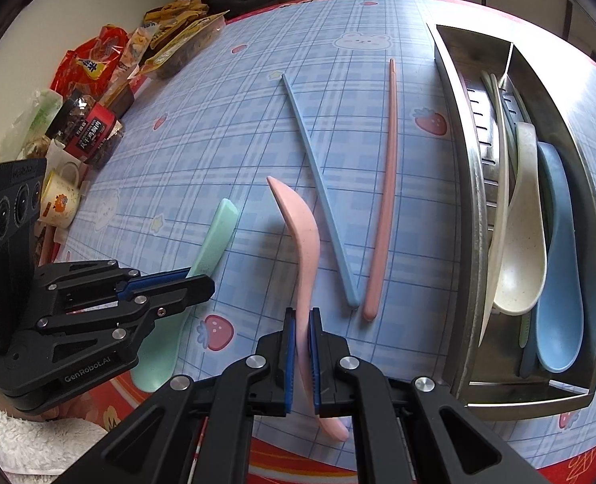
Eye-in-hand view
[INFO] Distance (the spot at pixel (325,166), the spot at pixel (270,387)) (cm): 13
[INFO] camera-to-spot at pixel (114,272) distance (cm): 13
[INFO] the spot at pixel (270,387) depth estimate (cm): 7
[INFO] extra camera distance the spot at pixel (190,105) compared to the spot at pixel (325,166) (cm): 10
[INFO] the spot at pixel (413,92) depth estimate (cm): 16
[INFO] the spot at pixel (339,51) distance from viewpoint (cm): 20
